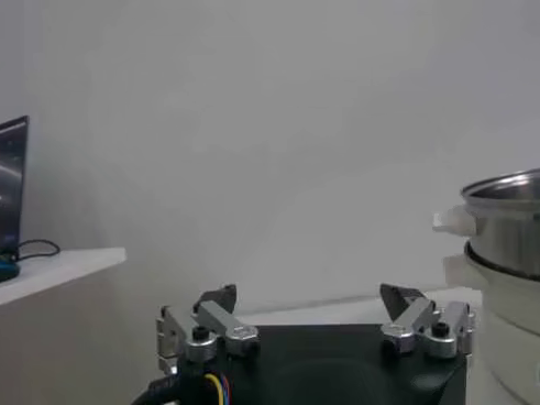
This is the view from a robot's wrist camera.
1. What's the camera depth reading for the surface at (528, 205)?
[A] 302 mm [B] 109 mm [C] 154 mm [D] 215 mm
A
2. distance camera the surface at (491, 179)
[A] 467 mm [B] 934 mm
A
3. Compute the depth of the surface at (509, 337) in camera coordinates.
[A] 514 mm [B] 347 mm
B
